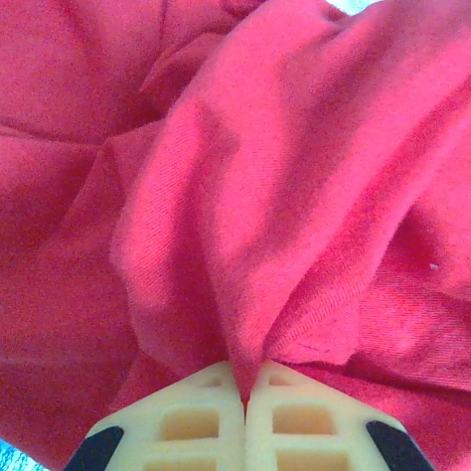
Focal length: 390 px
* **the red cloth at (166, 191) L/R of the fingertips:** left
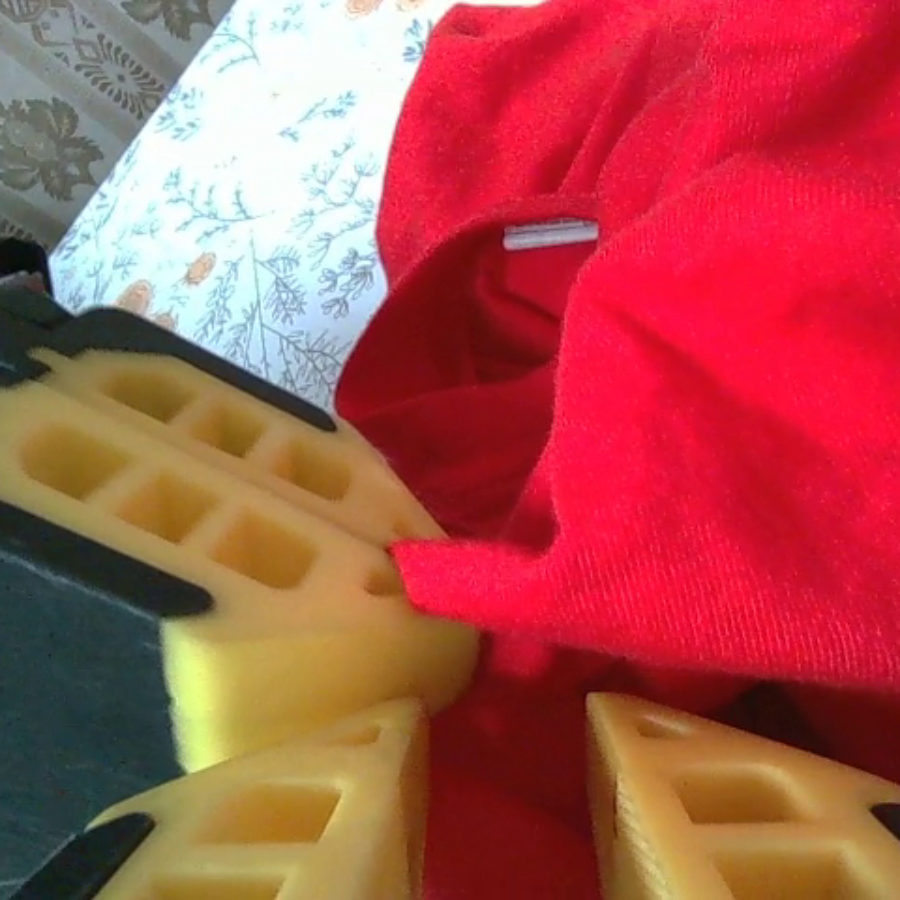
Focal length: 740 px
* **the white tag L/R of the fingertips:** right
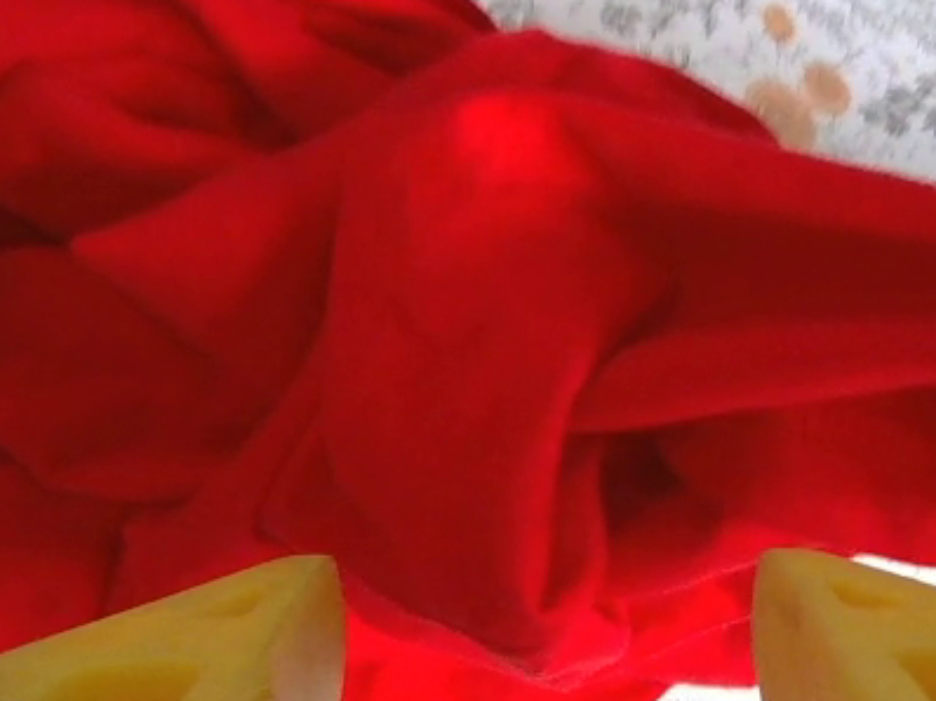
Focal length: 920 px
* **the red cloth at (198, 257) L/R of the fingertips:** left
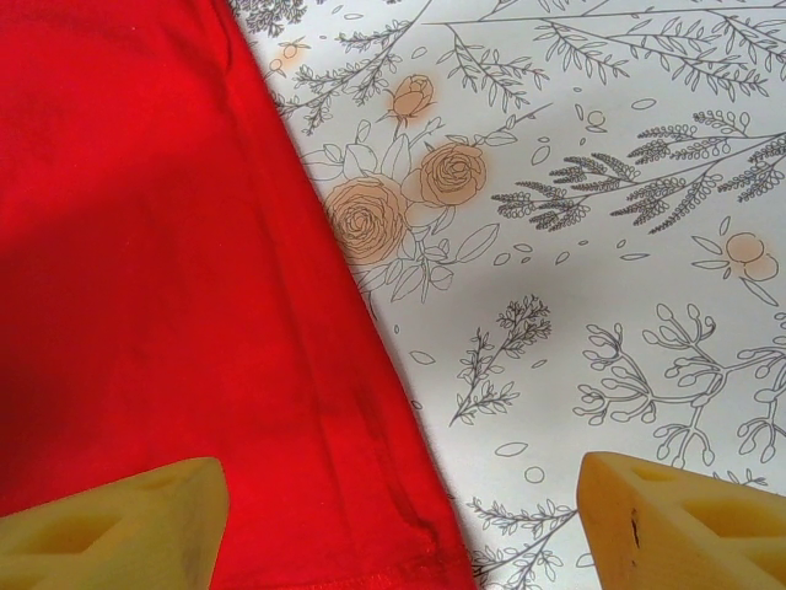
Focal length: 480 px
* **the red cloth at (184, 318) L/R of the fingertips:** left
